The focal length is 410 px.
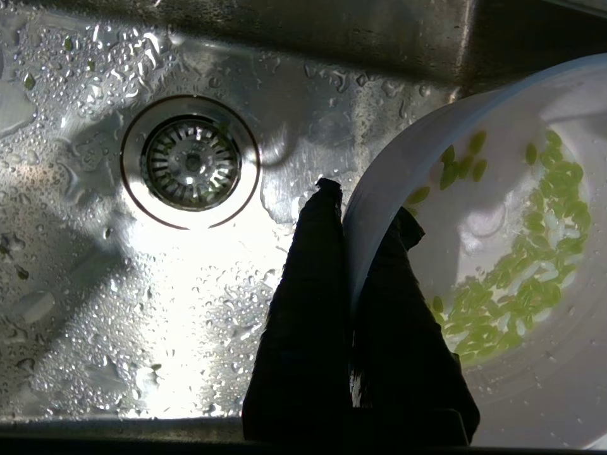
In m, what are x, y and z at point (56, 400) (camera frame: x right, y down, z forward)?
(-0.243, 0.170, 0.396)

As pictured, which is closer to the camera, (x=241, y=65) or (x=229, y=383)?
(x=241, y=65)

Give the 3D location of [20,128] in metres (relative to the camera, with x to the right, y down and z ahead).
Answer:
(-0.226, -0.079, 0.326)

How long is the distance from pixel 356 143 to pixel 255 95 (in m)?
0.100

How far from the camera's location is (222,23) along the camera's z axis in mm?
328

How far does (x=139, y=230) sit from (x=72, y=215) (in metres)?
0.056

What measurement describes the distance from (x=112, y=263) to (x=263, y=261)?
137 mm

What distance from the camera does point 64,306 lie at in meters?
0.373

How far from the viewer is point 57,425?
0.404 m

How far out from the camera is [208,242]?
1.248ft

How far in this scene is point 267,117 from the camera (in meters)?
0.358

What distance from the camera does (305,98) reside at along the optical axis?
35.9 cm

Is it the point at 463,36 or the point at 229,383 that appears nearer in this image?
the point at 463,36

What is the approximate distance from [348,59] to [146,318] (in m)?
0.302

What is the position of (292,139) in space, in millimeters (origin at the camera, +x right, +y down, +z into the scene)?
(-10, -78, 366)

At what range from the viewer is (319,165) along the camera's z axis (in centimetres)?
37.6

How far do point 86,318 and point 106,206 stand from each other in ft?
0.364

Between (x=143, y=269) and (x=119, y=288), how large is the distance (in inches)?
1.15

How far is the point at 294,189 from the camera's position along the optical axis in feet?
1.246

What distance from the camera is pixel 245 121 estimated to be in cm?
35.6
